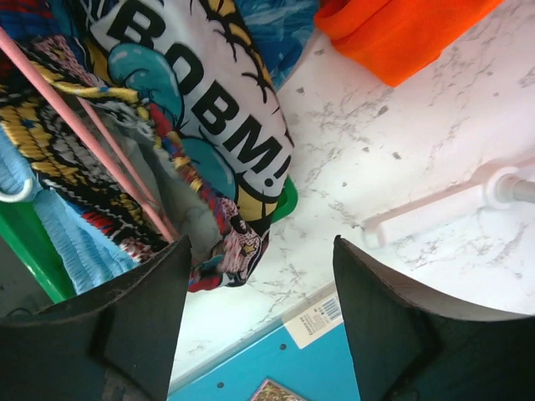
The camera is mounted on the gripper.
**For alignment with the fabric seen at [394, 37], is a rightward move of the end effector required?
(a) No (b) Yes**
(b) Yes

**Distance the end effector must still advance to draw even with the fabric seen at [394, 37]?
(a) 142 millimeters (b) 244 millimeters**
(a) 142 millimeters

